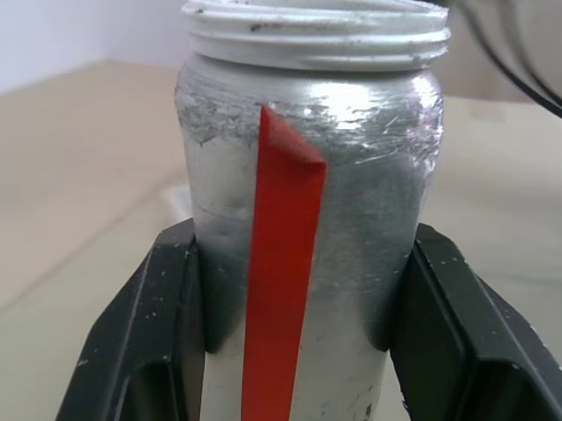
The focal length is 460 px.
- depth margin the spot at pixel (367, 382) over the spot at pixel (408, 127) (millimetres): 22
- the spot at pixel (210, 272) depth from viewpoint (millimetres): 78
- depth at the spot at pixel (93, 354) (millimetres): 60
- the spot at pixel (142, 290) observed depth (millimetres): 69
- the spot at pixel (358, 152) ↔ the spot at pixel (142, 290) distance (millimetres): 38
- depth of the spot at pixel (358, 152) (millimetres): 64
